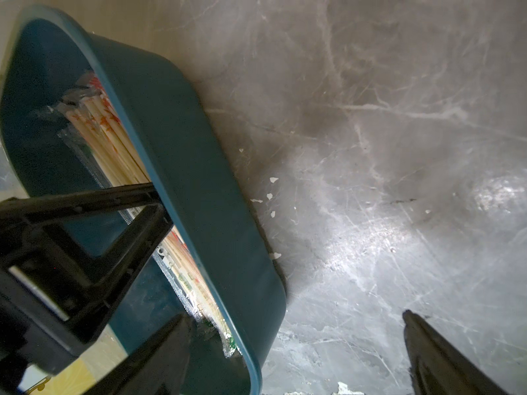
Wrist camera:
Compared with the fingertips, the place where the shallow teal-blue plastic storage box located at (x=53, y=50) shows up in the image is higher.
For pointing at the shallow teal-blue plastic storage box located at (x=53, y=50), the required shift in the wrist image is up.
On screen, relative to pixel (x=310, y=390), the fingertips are higher.
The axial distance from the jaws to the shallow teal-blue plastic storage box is 3.6 inches.
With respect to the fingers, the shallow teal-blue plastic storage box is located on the left.
